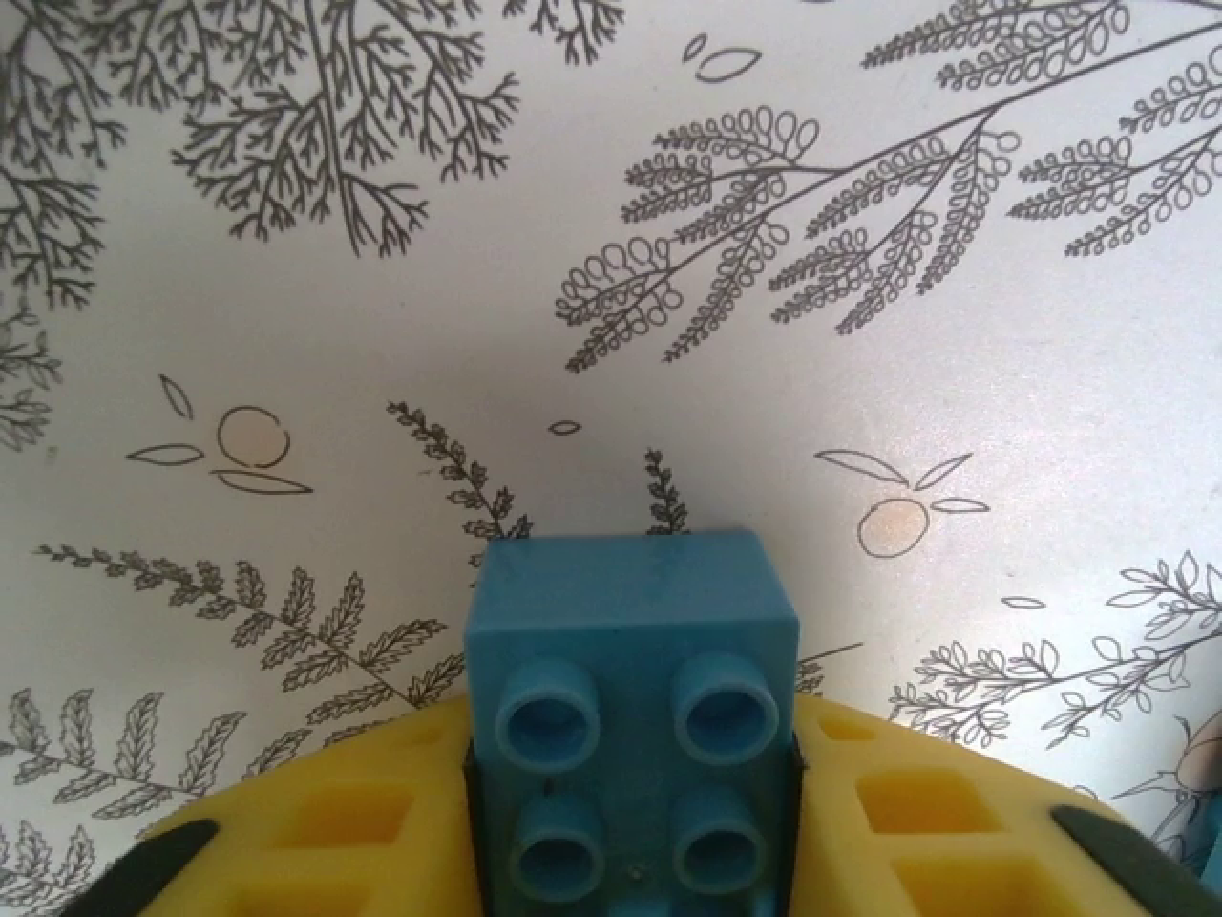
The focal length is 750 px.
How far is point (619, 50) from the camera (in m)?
0.070
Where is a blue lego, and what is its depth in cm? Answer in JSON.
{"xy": [634, 660], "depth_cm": 7.2}
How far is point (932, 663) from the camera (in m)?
0.095
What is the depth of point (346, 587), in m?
0.086
